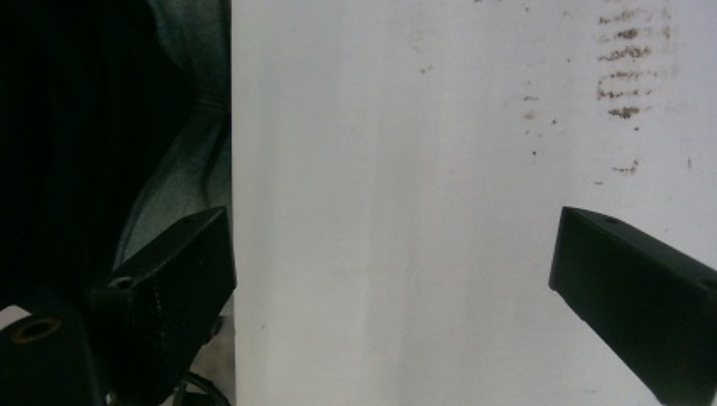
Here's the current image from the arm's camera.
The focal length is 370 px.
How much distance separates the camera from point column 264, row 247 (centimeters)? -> 23.4 cm
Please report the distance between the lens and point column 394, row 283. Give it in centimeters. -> 22.9 cm
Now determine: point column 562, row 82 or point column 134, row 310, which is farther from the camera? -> Point column 562, row 82
